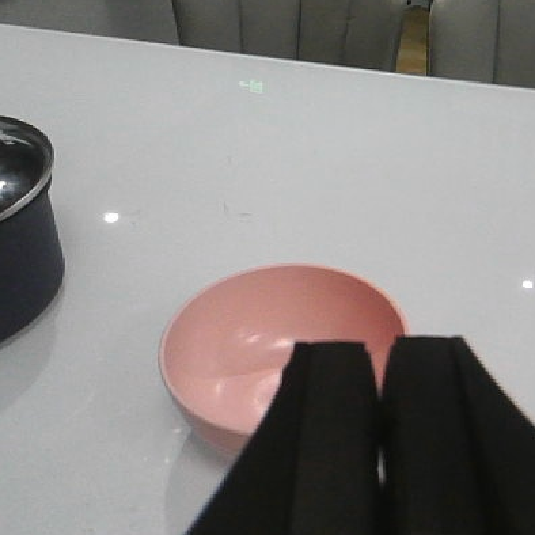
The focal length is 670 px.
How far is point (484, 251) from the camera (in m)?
0.54
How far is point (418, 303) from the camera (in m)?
0.48
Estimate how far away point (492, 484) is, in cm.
7.5
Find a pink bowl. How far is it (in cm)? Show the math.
Pixel: (227, 344)
Endpoints: (171, 393), (379, 292)
Apparent size = sqrt((379 - 171)^2 + (393 - 292)^2) = 231 px
Real size: about 13.2 cm
Depth = focal length * real size / apparent size = 670 * 13.2 / 231 = 38.3 cm
